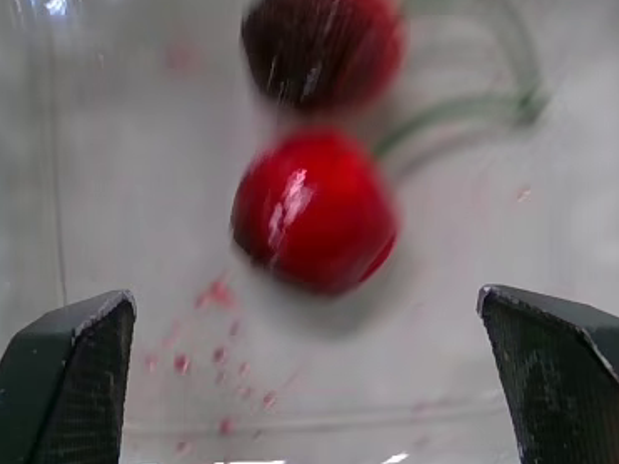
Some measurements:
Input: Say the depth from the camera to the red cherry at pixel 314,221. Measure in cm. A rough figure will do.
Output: 13 cm.
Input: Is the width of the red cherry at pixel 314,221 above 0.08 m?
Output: Nope.
